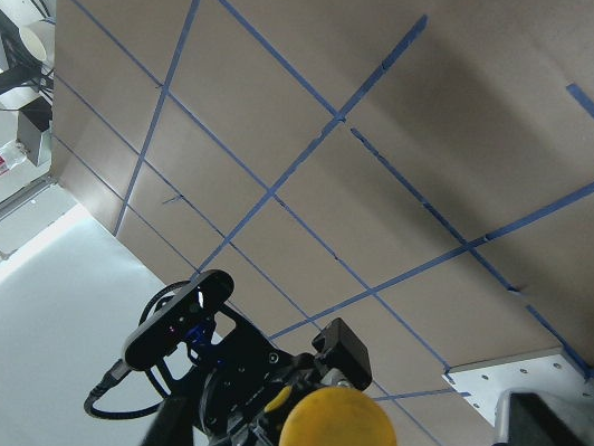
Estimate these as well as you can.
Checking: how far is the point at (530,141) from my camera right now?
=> Its depth is about 0.529 m.
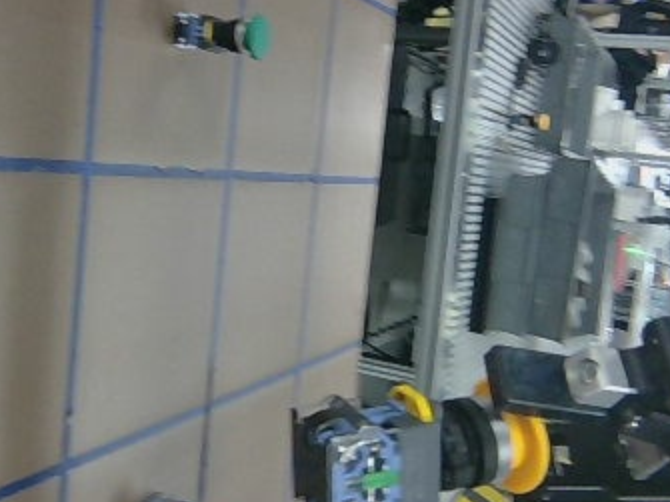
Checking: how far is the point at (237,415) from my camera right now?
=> Its depth is about 1.040 m.
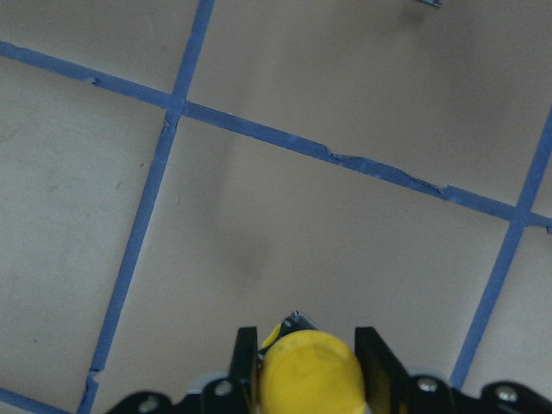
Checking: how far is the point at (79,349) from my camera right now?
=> Its depth is about 0.289 m.
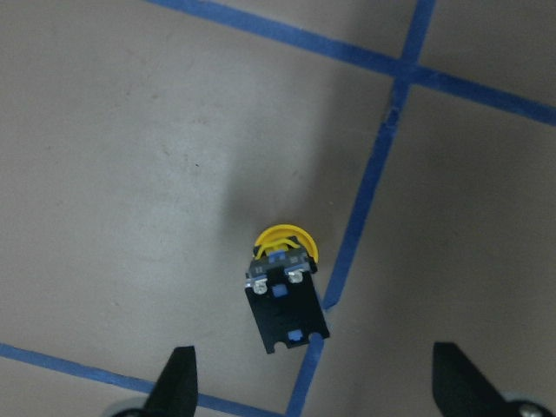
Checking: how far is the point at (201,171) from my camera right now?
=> Its depth is about 0.237 m.
